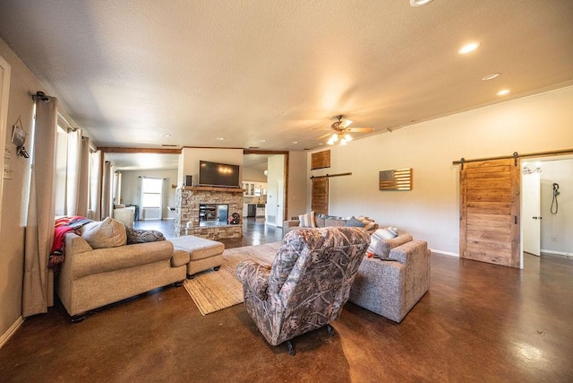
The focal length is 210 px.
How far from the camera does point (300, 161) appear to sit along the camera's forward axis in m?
7.81

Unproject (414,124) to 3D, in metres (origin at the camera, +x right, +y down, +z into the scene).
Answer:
(3.11, -1.62, 5.09)

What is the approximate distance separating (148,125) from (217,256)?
3205 mm

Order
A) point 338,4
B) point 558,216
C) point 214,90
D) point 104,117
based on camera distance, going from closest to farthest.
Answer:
1. point 338,4
2. point 214,90
3. point 104,117
4. point 558,216

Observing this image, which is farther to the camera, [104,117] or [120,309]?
[104,117]

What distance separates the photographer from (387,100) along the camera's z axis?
3.48 metres

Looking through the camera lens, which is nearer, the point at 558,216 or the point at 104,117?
the point at 104,117

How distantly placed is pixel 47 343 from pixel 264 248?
11.6ft

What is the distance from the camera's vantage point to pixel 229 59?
7.66ft

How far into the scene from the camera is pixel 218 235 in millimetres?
6254

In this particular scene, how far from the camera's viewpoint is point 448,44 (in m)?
2.12

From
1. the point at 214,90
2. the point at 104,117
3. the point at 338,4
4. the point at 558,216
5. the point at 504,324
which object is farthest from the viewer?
the point at 558,216

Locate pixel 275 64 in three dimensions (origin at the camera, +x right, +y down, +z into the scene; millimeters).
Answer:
(-129, -1467, 2426)

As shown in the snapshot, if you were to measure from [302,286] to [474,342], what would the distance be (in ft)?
5.50

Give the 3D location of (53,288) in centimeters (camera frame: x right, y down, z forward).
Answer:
(-247, 103, 223)

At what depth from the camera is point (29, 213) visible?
208 cm

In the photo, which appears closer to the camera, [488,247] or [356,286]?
[356,286]

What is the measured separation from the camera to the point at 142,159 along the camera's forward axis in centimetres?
780

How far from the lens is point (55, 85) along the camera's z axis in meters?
2.71

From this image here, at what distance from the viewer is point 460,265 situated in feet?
12.9

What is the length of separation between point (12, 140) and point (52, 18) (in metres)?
1.08

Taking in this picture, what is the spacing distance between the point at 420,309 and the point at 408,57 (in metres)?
2.79

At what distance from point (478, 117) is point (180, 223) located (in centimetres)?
739
